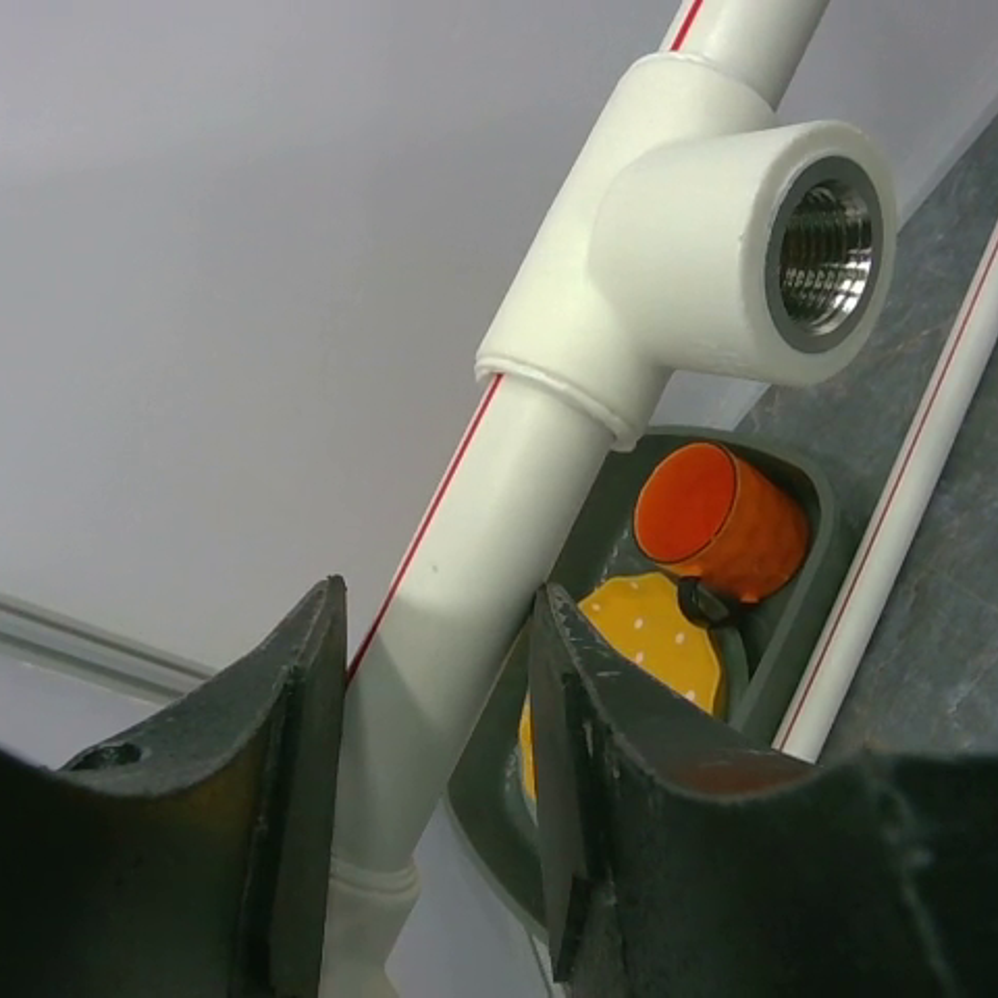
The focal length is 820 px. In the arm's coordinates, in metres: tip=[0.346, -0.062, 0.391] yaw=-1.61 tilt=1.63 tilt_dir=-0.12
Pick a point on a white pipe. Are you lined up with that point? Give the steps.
White pipe: pixel (926, 448)
Where the gripper would land if lowered straight down: (441, 606)
Gap right in the picture ~ 0.017 m
Gap up in the picture ~ 0.274 m
Picture right, in the arm's axes = (cos(yaw), sin(yaw)) = (cos(-1.61), sin(-1.61)) = (-0.039, -0.999)
Picture up, in the arm's axes = (-sin(yaw), cos(yaw)) = (0.999, -0.039)
Move = gap right * picture right + gap up * picture up = 0.017 * (-0.039, -0.999) + 0.274 * (0.999, -0.039) = (0.273, -0.028) m
Goal = tip + move = (0.346, -0.062) + (0.273, -0.028) = (0.619, -0.090) m
Distance to move = sqrt(0.273**2 + (-0.028)**2) = 0.274 m
Lined up (within 0.02 m)? 0.274 >= 0.02, so no
